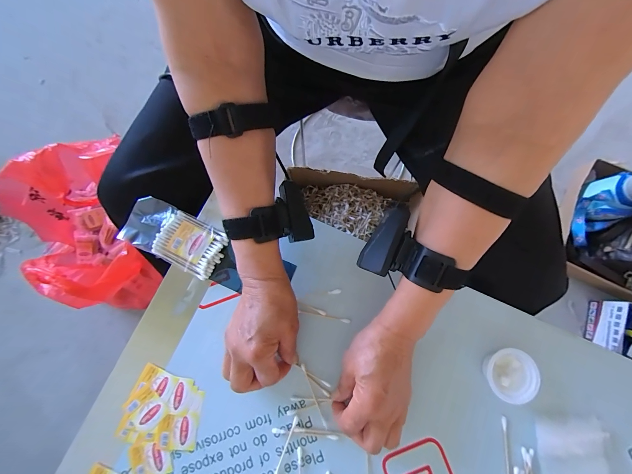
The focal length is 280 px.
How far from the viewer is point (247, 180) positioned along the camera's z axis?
26.8 centimetres

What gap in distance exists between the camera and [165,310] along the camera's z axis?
0.345m

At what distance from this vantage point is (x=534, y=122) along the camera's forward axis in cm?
19.5

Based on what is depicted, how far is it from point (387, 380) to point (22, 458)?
996 mm

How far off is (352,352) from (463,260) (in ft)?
0.474

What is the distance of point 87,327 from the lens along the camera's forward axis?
2.648ft

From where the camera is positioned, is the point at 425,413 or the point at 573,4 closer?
the point at 573,4

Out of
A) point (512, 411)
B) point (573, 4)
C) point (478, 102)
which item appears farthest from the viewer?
point (512, 411)

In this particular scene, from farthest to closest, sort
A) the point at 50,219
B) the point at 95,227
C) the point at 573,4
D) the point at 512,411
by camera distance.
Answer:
1. the point at 95,227
2. the point at 50,219
3. the point at 512,411
4. the point at 573,4

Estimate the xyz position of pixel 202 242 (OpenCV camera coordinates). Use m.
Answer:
(-0.142, 0.007, 0.350)

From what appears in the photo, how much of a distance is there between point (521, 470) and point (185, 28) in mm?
530

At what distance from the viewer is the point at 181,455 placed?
31.6cm

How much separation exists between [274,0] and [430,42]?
116 millimetres

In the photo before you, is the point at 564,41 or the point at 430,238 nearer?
the point at 564,41

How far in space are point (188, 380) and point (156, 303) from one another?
10.0cm

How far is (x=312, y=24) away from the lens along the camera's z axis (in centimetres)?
20.5

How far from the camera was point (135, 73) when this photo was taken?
97.3 cm

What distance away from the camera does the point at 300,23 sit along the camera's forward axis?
8.10 inches

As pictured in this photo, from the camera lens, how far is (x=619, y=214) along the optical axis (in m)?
0.710

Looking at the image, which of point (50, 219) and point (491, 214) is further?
point (50, 219)

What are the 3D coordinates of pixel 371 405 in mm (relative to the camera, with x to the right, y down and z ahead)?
(52, 157, 261)

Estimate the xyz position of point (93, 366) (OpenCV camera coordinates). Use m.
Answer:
(-0.599, 0.350, 0.758)

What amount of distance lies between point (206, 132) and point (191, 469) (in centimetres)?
35.9
